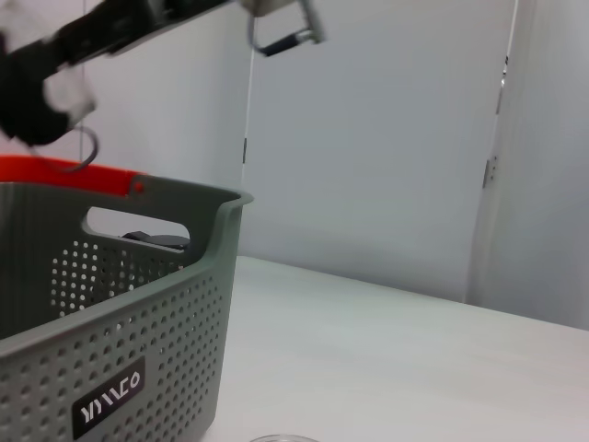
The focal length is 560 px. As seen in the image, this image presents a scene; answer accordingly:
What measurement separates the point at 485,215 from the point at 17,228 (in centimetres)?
66.0

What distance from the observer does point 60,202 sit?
1.708ft

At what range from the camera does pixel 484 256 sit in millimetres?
888

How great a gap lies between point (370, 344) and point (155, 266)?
0.298 m

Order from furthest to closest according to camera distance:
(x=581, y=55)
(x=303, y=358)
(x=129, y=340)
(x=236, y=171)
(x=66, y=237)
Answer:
(x=236, y=171)
(x=581, y=55)
(x=303, y=358)
(x=66, y=237)
(x=129, y=340)

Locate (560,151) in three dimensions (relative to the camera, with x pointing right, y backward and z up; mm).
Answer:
(398, -831, 108)

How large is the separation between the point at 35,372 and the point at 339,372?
1.282ft

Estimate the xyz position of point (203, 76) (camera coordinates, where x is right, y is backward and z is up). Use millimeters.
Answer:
(-123, -817, 215)

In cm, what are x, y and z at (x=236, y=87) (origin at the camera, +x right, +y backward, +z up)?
(-8.5, -91.2, 22.4)

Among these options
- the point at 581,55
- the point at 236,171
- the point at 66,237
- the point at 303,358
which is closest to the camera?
the point at 66,237

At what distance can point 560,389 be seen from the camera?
610mm

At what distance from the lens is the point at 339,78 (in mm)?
907

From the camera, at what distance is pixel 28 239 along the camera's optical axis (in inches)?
20.54

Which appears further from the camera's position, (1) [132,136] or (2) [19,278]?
(1) [132,136]

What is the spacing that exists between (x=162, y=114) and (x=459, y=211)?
0.475m

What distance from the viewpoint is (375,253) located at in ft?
3.077

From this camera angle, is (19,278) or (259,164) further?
(259,164)

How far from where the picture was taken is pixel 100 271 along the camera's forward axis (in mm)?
512

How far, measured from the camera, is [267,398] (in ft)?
1.728

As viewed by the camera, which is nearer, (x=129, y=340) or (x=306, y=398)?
(x=129, y=340)

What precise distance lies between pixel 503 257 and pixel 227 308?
22.96 inches

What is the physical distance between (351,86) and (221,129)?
220 millimetres

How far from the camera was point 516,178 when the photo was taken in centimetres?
85.4
